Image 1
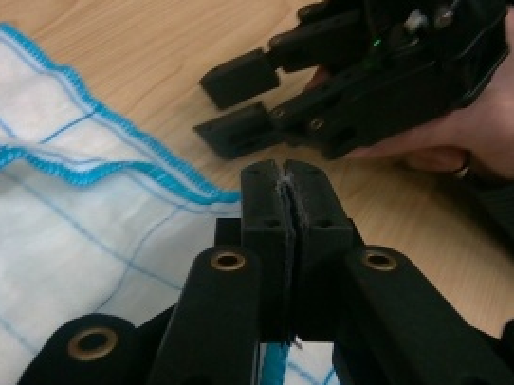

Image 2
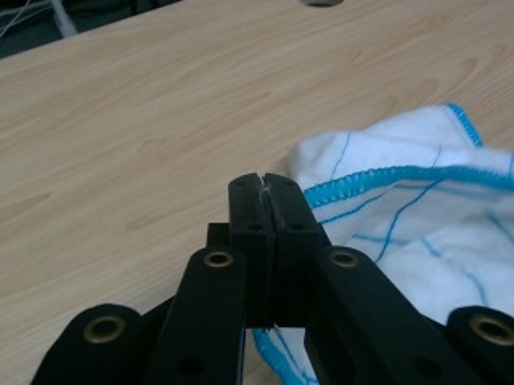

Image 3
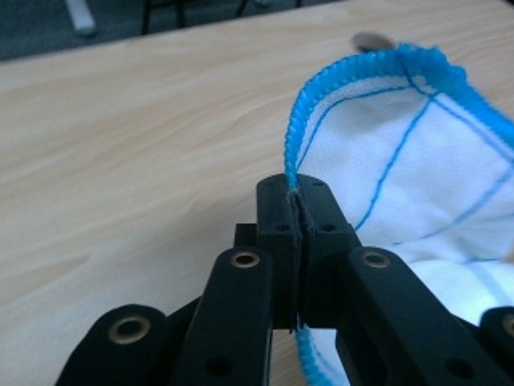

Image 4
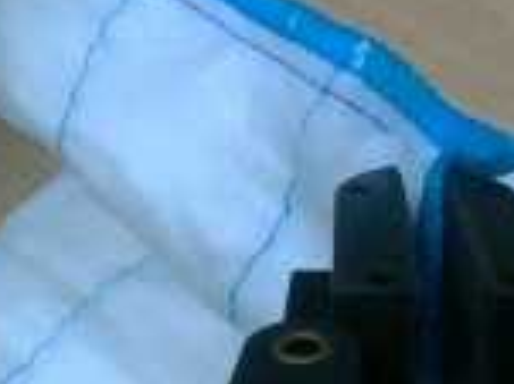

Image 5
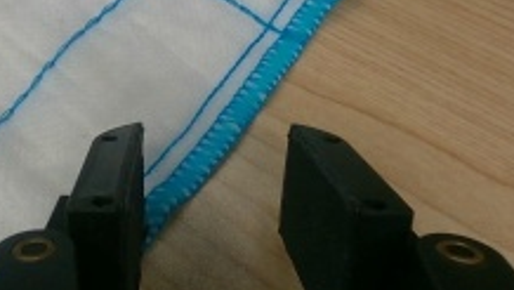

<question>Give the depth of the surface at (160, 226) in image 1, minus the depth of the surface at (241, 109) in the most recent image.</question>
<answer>6.2 centimetres</answer>
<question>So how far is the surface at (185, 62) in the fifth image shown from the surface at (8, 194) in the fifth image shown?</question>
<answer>5.5 centimetres</answer>
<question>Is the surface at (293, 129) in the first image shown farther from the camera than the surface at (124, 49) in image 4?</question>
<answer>Yes</answer>
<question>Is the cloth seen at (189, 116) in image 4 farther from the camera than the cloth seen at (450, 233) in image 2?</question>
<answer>No</answer>
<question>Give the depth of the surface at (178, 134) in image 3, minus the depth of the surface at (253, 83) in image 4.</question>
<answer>15.5 centimetres</answer>
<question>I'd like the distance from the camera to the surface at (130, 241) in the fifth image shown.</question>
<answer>7.3 centimetres</answer>
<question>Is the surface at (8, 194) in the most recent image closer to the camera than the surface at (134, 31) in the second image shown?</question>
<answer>Yes</answer>
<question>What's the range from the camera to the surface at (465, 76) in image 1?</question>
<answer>15.6 centimetres</answer>
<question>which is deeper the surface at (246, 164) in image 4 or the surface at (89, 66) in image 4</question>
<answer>The surface at (89, 66) in image 4</answer>
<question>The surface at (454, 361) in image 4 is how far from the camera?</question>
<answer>8.3 centimetres</answer>
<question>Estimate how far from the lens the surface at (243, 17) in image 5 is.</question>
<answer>14.2 centimetres</answer>
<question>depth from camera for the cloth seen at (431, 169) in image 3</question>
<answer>26.3 centimetres</answer>
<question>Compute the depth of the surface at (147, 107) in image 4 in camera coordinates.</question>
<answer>11.7 centimetres</answer>
